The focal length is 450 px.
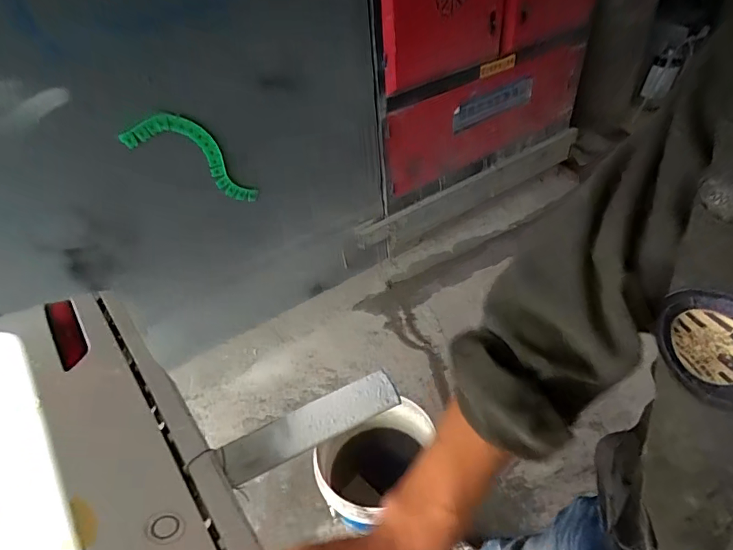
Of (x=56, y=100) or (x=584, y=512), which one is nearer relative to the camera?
(x=584, y=512)

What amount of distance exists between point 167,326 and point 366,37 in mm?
1206

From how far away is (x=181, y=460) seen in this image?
0.388 meters

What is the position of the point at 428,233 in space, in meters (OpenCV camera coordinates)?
(0.265, -0.179, 1.937)

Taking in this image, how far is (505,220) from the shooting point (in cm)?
209.0

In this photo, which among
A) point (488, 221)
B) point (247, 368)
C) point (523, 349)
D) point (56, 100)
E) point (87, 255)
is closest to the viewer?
point (523, 349)

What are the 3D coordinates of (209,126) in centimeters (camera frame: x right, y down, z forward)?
(-44.7, -42.5, 129.5)

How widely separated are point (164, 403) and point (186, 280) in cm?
126.8

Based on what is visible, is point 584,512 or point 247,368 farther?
point 247,368

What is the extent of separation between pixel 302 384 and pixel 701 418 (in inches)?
57.89

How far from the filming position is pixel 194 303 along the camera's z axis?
5.590ft

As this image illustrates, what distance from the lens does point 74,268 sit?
1305mm

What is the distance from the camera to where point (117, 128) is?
114.8cm

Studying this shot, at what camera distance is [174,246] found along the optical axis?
1.516 m

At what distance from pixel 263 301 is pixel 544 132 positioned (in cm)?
141.4

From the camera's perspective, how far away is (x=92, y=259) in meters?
1.321

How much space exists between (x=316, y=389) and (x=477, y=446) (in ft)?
4.432

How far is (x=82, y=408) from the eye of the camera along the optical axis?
0.420 m

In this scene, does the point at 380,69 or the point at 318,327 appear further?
the point at 318,327

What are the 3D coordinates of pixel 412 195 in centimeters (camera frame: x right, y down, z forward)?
(18.2, -31.2, 178.1)

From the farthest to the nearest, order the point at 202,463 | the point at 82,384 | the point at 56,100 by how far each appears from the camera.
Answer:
1. the point at 56,100
2. the point at 82,384
3. the point at 202,463

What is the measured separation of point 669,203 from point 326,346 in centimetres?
155.2

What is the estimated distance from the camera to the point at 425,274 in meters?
1.948
